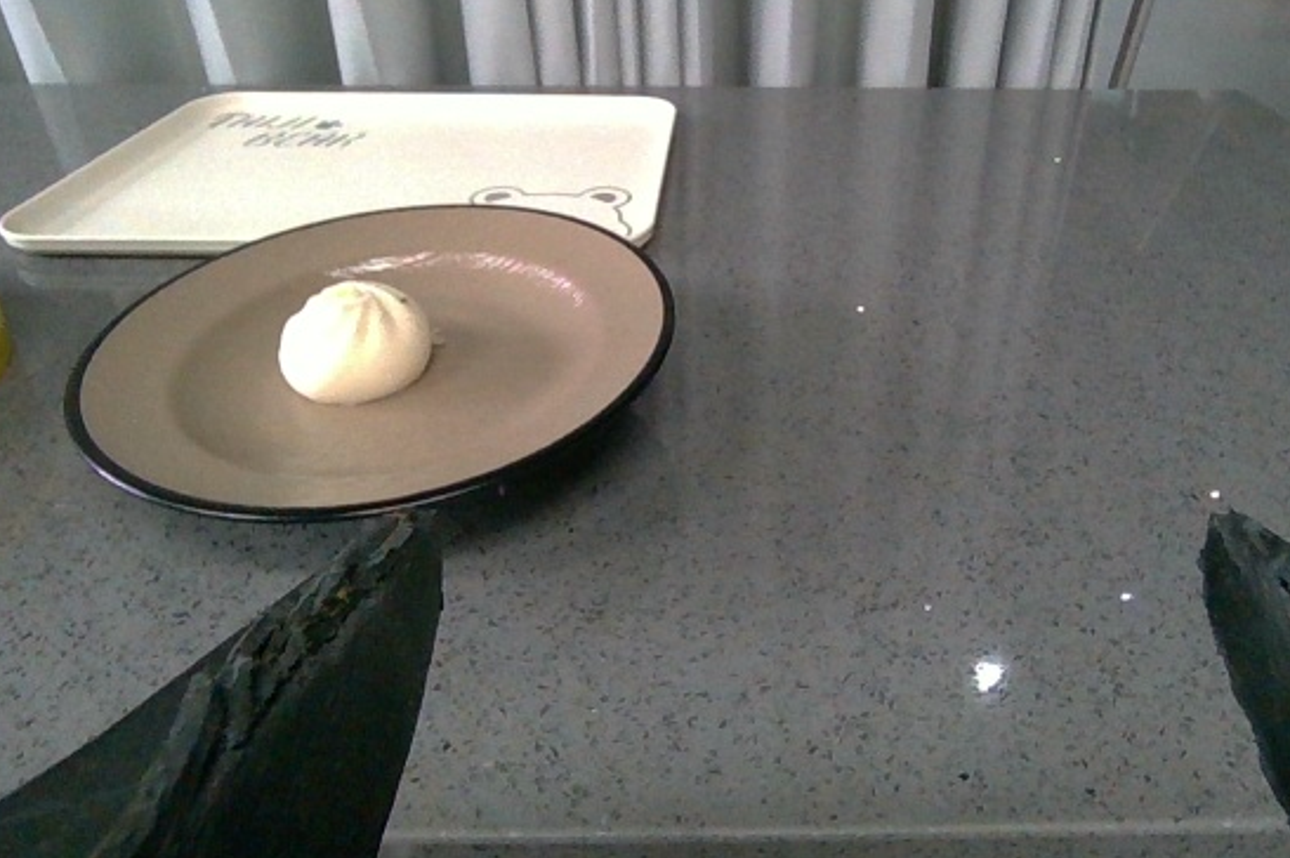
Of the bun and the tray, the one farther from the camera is the tray.
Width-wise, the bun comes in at 5.7 cm.
